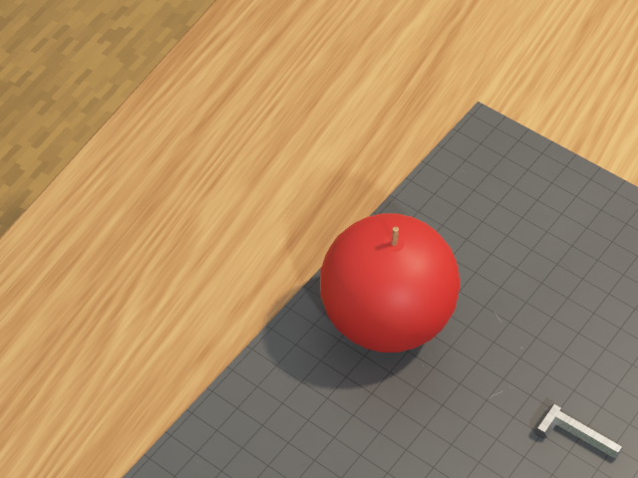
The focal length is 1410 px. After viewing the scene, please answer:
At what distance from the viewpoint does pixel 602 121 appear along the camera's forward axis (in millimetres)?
737

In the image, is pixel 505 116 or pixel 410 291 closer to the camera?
pixel 410 291

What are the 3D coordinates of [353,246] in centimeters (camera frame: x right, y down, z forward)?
(1.5, 0.3, 61.2)

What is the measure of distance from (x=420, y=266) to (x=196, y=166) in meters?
0.156

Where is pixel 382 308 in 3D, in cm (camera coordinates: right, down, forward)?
(2.7, 3.0, 60.3)

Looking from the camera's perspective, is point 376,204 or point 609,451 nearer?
point 609,451

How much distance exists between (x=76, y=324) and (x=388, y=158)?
7.11 inches

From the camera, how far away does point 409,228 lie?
61.6cm

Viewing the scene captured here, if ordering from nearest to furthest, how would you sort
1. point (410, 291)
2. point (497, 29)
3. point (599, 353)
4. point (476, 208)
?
1. point (410, 291)
2. point (599, 353)
3. point (476, 208)
4. point (497, 29)

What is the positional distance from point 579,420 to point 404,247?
11.1cm

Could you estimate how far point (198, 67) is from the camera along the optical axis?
754 mm

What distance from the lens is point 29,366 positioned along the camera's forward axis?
63.5 centimetres

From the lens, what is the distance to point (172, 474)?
1.974 ft

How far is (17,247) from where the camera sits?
0.676 metres

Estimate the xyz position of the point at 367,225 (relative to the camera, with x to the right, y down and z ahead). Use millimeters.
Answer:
(21, -6, 619)

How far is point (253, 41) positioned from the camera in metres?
0.767

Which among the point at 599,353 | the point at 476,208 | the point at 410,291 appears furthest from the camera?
the point at 476,208

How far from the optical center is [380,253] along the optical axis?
23.87 inches

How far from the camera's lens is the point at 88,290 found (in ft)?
2.170

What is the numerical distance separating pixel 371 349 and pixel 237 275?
8.3 cm

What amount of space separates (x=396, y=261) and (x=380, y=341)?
37mm

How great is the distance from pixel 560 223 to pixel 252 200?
0.152 meters

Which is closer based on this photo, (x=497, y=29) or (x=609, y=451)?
(x=609, y=451)
